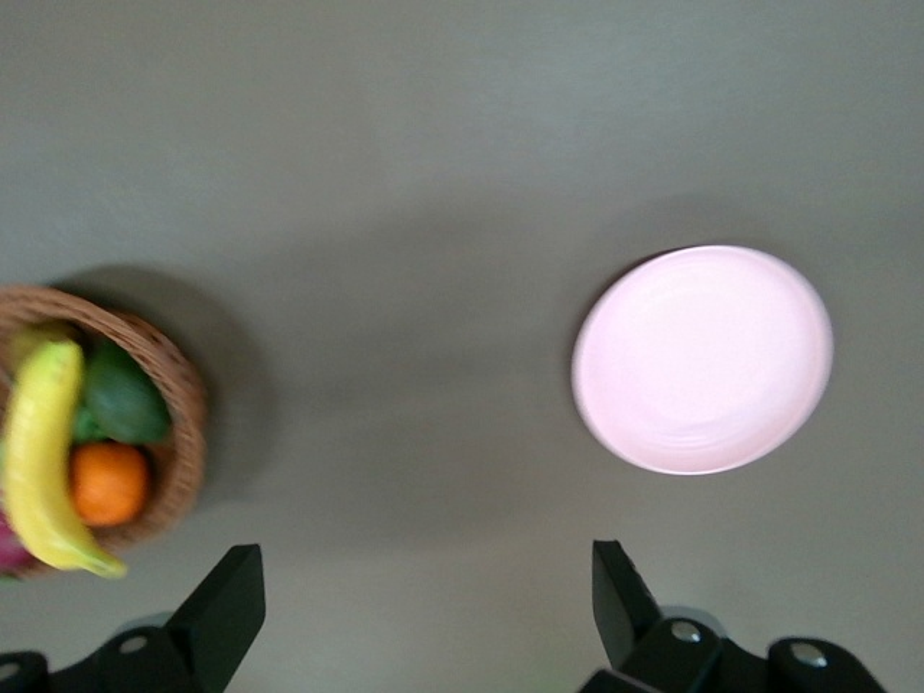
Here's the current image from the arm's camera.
**Cutting away the image from the bottom up, is the green fruit @ (126,404) gone before the banana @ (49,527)?**
no

**For the green fruit @ (126,404) to stay on its side of the gripper but get farther away, must it move right or left in the camera's view?**
left

**Suppose the planner flips the frame vertically. Which side, left or right, holds the banana?**
left

**With a left-right mirroring error, which side of the gripper would the banana show up on in the camera image, right or left?**
right

